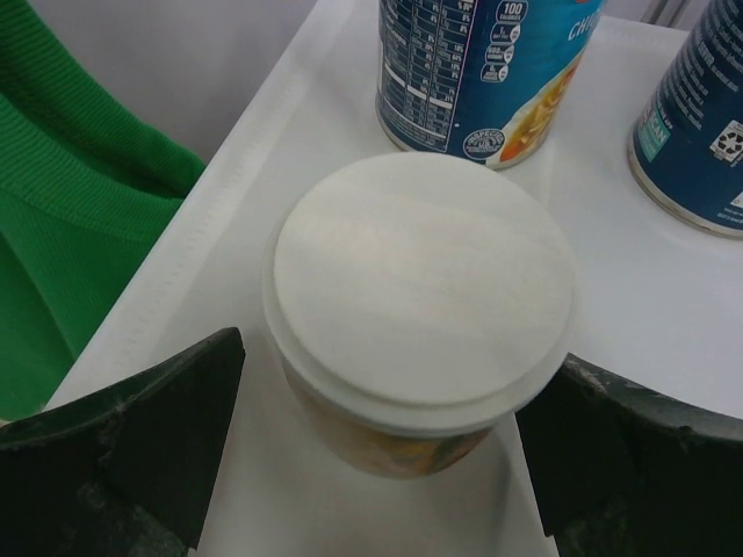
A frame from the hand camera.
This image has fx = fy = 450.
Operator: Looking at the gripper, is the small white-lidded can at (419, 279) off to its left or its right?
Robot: right
